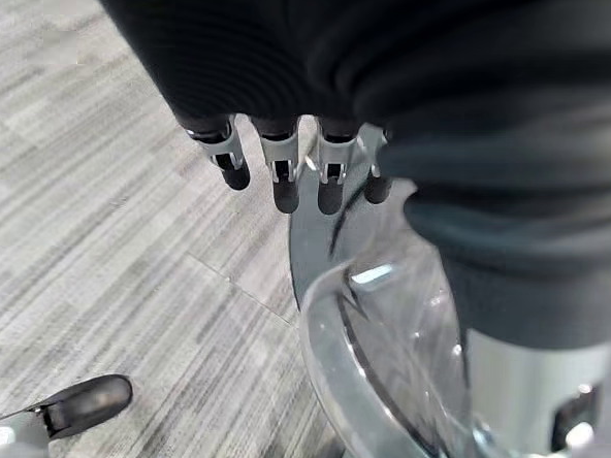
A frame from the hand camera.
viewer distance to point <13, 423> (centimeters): 38.7
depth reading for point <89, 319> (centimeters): 49.1
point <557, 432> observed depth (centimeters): 7.1
